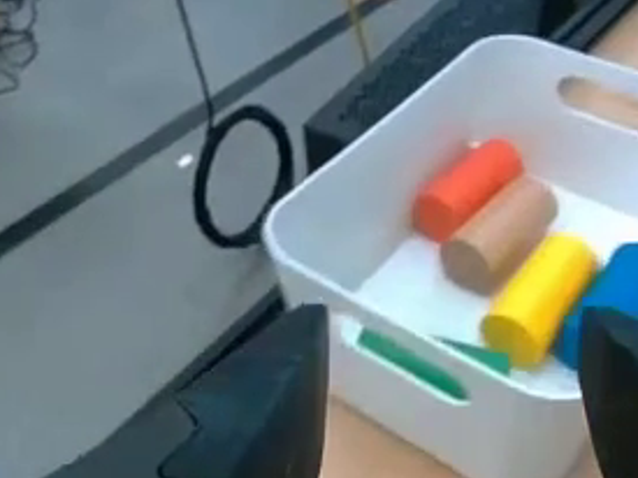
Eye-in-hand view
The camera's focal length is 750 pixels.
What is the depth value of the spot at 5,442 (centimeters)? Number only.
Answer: 128.6
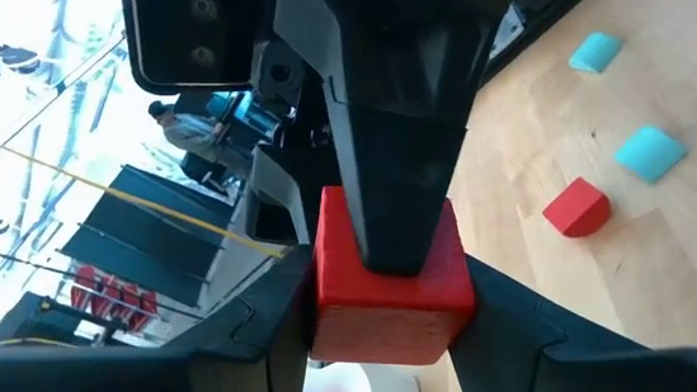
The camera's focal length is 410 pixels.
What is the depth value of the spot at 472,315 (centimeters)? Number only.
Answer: 8.3
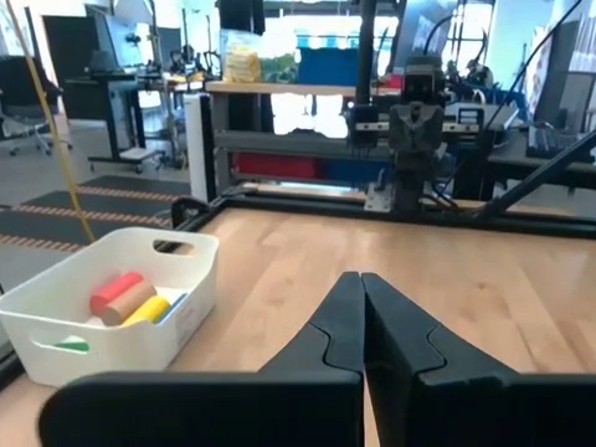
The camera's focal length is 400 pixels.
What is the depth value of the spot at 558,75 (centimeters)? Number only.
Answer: 384.3
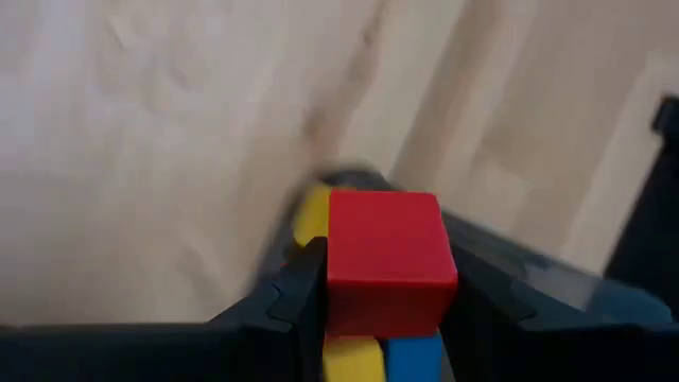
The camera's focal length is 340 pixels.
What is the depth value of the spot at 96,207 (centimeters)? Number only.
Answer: 17.3
